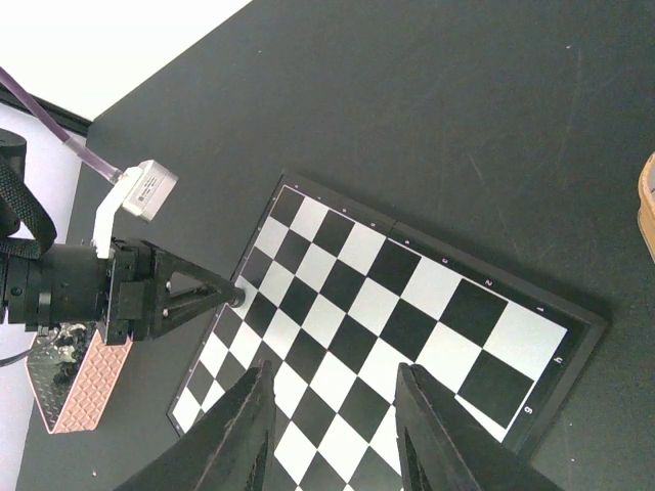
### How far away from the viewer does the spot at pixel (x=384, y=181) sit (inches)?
Roughly 12.8 inches.

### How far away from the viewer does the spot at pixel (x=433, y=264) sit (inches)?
Roughly 10.5 inches.

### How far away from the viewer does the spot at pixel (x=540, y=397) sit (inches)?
Roughly 8.3 inches.

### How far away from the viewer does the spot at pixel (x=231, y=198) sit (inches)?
Roughly 17.6 inches.

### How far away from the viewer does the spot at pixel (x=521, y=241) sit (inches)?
Roughly 9.8 inches.

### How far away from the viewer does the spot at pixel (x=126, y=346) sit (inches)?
Roughly 19.8 inches.

